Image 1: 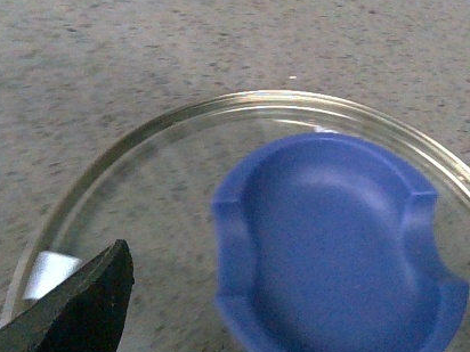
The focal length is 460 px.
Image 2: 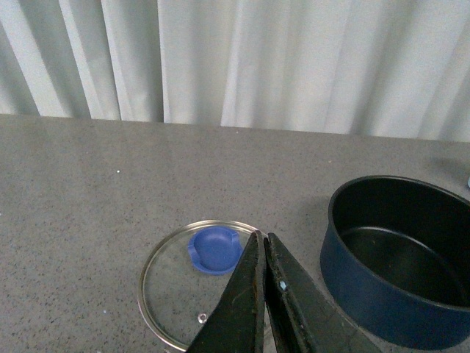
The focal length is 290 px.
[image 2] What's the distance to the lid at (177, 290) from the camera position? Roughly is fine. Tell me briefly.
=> I'd estimate 316 mm.
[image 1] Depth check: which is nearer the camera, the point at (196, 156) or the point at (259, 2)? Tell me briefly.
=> The point at (196, 156) is closer.
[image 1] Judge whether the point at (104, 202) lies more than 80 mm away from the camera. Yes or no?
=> Yes
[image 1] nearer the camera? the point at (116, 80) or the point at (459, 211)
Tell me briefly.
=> The point at (459, 211), I think.
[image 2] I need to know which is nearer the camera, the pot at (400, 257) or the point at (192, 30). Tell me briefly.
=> The pot at (400, 257) sits closer.
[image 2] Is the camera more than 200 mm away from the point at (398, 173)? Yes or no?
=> Yes
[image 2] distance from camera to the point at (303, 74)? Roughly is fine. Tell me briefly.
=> That's 572 mm.
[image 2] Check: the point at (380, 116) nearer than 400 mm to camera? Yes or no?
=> No
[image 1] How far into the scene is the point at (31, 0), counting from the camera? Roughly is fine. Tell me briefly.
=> Looks like 222 mm.
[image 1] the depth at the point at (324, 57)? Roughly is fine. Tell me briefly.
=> It's roughly 209 mm from the lens.
